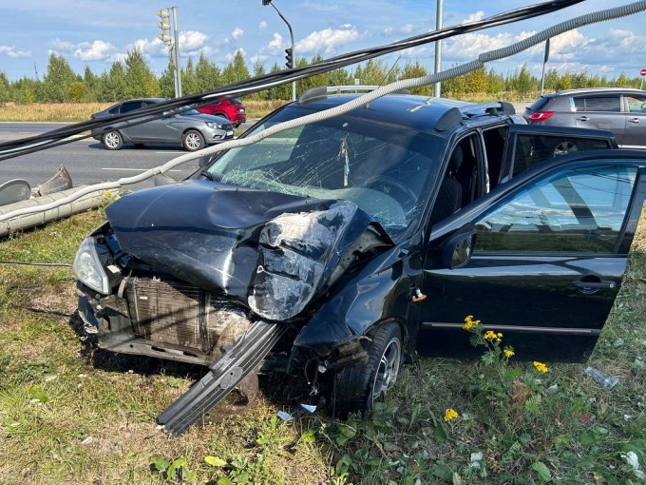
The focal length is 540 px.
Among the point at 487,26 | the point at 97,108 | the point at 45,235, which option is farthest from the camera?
the point at 97,108

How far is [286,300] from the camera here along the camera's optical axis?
266 centimetres

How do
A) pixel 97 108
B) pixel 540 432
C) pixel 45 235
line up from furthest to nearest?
1. pixel 97 108
2. pixel 45 235
3. pixel 540 432

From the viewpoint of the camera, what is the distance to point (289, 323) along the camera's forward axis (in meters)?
2.71

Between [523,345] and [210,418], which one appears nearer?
[210,418]

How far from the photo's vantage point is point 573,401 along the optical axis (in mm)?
3147

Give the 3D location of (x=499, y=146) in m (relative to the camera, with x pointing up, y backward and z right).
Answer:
(0.76, -4.31, 1.40)

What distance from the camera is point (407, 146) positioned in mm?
3531

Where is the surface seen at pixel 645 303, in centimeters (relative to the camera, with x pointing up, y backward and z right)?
(-55, -485, 288)

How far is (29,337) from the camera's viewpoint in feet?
12.2

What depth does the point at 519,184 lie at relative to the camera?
313 centimetres

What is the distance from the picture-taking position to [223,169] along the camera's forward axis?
3.87 meters

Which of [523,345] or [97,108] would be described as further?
[97,108]

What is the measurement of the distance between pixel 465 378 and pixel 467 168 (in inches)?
57.5

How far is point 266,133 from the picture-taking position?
9.07 ft

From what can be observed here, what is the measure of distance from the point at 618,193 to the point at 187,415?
2709mm

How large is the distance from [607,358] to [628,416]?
0.76m

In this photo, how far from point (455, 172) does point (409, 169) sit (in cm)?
48

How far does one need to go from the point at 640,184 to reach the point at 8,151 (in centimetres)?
346

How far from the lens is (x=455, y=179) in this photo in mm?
3768

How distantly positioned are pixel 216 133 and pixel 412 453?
47.0 feet

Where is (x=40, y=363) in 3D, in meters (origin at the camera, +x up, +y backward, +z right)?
(-0.75, -3.38, -1.76)

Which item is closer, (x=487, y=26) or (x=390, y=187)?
(x=487, y=26)
